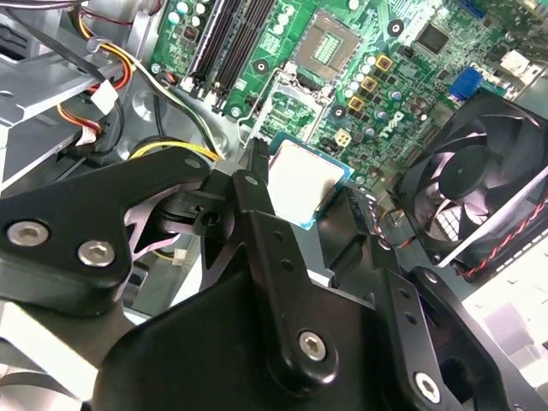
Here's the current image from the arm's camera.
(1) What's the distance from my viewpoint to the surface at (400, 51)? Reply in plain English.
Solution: Looks like 10.3 inches.
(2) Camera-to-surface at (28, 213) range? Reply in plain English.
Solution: 2.6 inches or so.
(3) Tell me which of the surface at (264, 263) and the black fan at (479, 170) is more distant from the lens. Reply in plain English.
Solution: I think the black fan at (479, 170).
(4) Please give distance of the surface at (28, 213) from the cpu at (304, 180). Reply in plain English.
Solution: ~4.1 inches
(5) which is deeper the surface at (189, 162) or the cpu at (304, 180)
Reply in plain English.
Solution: The cpu at (304, 180) lies farther out.
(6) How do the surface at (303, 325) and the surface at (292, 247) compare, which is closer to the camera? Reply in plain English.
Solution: Should be the surface at (303, 325).
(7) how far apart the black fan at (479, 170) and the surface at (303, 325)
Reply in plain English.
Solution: Close to 7.1 inches.
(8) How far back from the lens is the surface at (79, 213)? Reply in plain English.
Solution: 2.8 inches or so.
